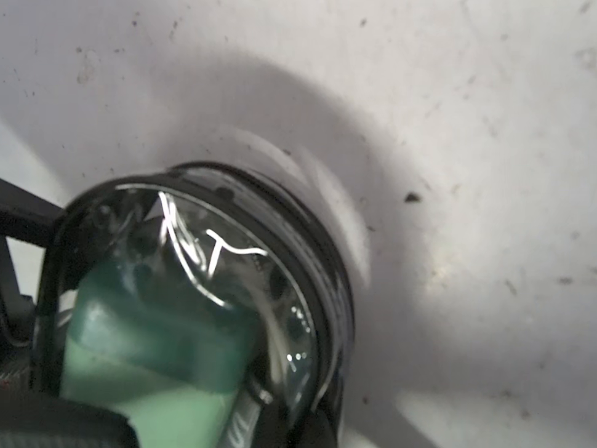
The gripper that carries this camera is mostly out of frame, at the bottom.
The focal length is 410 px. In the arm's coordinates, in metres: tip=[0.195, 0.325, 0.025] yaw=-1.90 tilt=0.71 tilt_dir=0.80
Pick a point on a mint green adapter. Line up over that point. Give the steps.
Mint green adapter: at (151, 360)
Going straight down, the gripper lands at: (326, 391)
Offset right in the picture ≈ -0.023 m
Offset up in the picture ≈ 0.017 m
Picture right, in the arm's axes = (cos(yaw), sin(yaw)) = (cos(-1.90), sin(-1.90)) = (-0.323, -0.946)
Picture up, in the arm's axes = (-sin(yaw), cos(yaw)) = (0.946, -0.323)
Move = offset right · picture right + offset up · picture up = -0.023 · (-0.323, -0.946) + 0.017 · (0.946, -0.323) = (0.024, 0.016) m
New position = tip + move = (0.195, 0.325) + (0.024, 0.016) = (0.219, 0.341) m
Distance to move = √(0.024² + 0.016²) = 0.029 m
Lined up before moving (within 0.02 m)? 0.029 ≥ 0.02, so no
